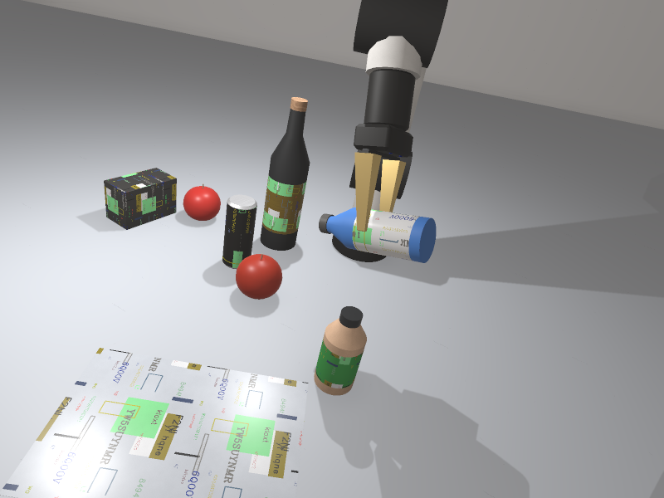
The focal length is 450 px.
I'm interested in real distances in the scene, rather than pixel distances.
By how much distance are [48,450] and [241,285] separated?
0.343m

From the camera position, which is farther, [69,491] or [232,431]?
[232,431]

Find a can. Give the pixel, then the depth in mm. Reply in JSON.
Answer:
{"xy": [239, 229], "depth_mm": 799}

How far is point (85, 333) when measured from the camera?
25.47 inches

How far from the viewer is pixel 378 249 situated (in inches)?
24.64

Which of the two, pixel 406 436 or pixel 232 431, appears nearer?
pixel 232 431

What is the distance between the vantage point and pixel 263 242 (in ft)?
3.073

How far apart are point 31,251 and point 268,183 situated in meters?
0.429

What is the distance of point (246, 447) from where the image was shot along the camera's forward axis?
0.544 m

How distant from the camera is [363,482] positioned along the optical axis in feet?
1.758

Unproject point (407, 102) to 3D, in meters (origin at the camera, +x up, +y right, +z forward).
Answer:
(0.198, 0.101, 0.606)

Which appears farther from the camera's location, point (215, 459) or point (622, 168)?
point (622, 168)

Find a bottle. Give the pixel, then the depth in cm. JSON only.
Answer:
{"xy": [286, 183], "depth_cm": 85.4}

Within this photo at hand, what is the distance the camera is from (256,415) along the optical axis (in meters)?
0.586

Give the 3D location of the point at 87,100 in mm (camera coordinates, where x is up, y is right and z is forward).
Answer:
(492, -808, 1485)

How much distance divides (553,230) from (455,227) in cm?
33.6

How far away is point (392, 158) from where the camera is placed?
0.657 m

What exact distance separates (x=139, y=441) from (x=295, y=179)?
1.668ft

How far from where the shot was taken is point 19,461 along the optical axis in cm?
48.1
